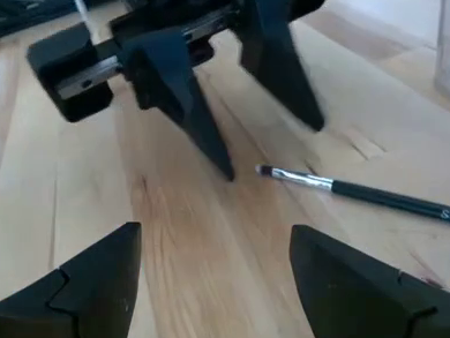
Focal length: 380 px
<question>what's the forward distance to the brush at pixel (x=412, y=205) from the fingertips along the approach axis
I need it in inches. No need to be exact.</question>
<answer>Approximately 2 inches</answer>
<question>If the jaws kept going straight ahead, would they pass within 2 inches of the brush at pixel (x=412, y=205)? Yes or no?</question>
<answer>No</answer>
